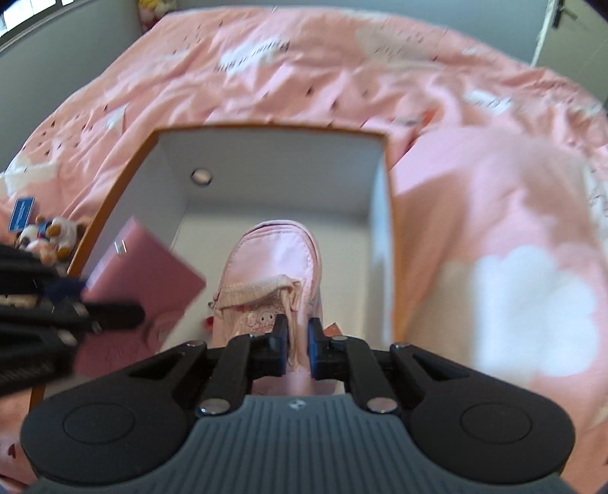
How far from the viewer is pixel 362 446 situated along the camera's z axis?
1.72 inches

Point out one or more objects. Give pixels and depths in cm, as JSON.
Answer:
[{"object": "pink pouch", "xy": [269, 288], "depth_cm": 15.0}, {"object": "pink card holder", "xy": [144, 273], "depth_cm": 16.3}]

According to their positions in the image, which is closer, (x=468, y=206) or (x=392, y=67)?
(x=468, y=206)

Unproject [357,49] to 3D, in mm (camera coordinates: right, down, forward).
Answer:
(137, -481, 528)

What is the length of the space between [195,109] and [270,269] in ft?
1.23

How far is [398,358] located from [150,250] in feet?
0.50

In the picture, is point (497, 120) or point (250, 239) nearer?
point (250, 239)

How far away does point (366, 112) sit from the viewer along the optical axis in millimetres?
404

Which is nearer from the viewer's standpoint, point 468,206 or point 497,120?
point 468,206

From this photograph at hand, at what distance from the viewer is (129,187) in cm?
22.5

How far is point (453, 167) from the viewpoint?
0.23 m

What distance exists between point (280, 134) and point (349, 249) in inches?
5.26

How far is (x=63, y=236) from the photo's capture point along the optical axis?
26.7 centimetres

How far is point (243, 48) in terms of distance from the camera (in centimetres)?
49.2

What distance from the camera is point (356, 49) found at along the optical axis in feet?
1.72

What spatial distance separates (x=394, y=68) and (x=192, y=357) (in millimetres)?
688

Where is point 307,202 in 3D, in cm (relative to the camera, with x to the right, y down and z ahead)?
(1.0, -6.0, 31.3)

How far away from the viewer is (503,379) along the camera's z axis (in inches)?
4.39
